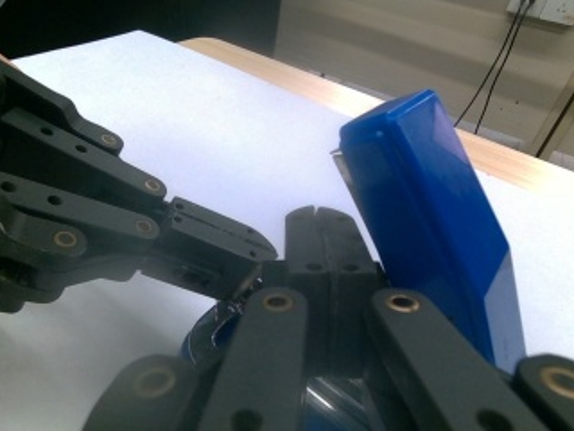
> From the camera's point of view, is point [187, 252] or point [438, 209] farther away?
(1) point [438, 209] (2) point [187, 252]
2
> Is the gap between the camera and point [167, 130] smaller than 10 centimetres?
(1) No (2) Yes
1
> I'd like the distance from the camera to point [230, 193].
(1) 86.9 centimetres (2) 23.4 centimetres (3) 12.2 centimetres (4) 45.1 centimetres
2
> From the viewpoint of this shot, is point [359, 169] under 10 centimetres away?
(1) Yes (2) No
1
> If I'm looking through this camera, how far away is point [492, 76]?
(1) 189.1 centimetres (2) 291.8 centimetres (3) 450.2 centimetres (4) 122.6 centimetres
4
